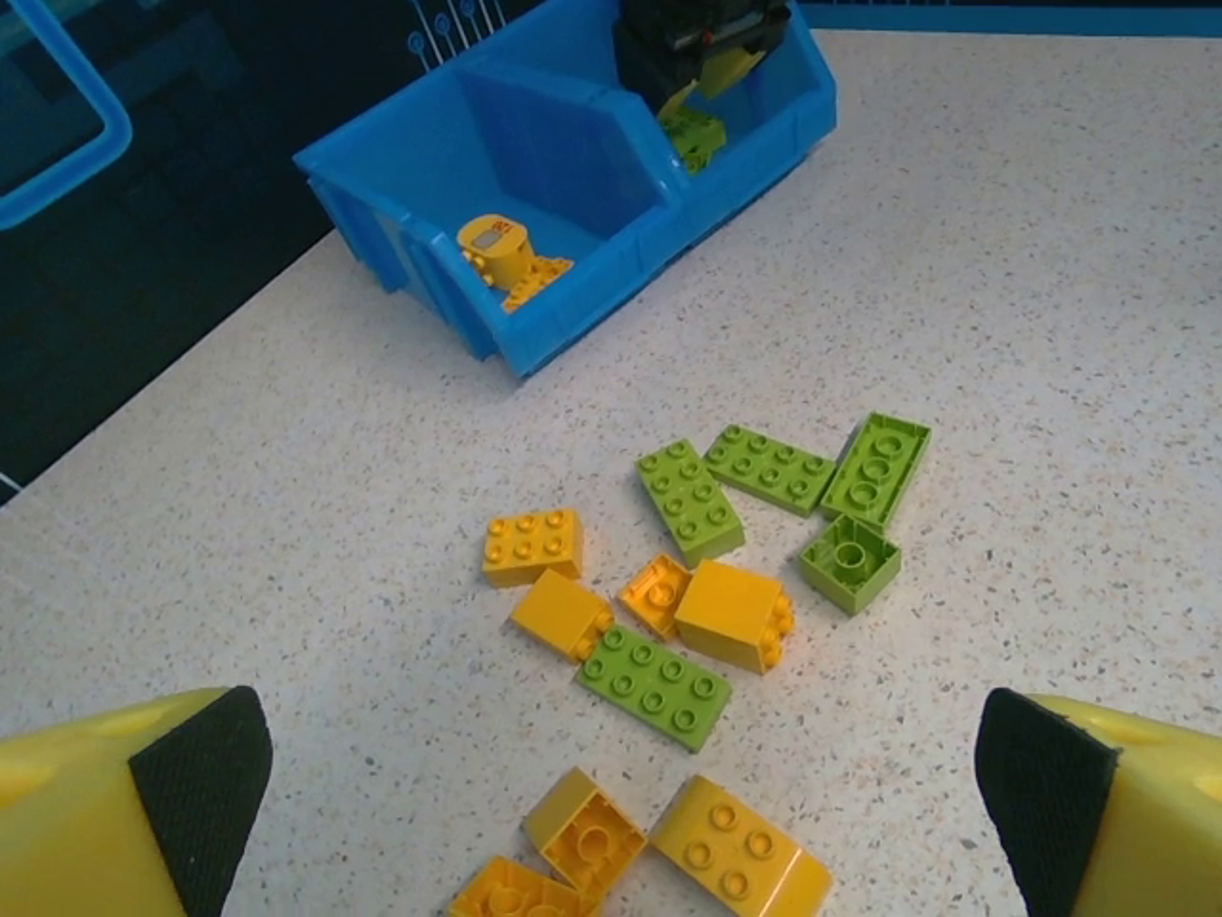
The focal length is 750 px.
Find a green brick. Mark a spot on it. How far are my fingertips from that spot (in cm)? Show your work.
Where the fingertips would meet: pixel (621, 730), depth ≈ 9.3 cm
Green brick: pixel (652, 682), depth ≈ 32.7 cm
Forward = object depth − fingertip depth = 32.7 − 9.3 = 23.4 cm
Right of the fingertips ≈ 1.7 cm
Down from the fingertips ≈ 6.5 cm
Distance = √(forward² + right² + down²) = √(23.4² + 1.7² + 6.5²) = 24.3 cm
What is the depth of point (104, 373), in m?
0.580
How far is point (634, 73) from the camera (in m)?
0.465
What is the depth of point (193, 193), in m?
0.590
